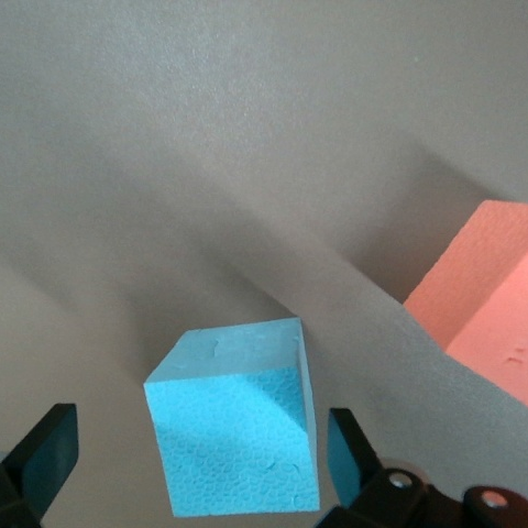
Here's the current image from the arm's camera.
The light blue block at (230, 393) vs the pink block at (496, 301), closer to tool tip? light blue block
